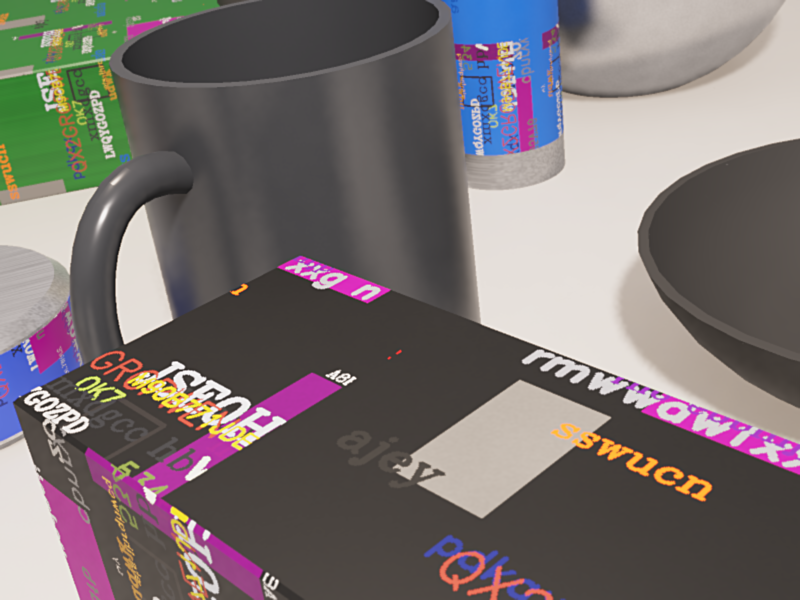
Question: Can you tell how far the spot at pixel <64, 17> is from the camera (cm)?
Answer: 55.5

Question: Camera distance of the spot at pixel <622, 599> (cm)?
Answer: 12.9

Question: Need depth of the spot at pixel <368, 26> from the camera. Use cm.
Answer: 30.5

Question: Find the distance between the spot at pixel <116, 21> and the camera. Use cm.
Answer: 53.3

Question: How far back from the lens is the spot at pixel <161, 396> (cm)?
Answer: 18.1

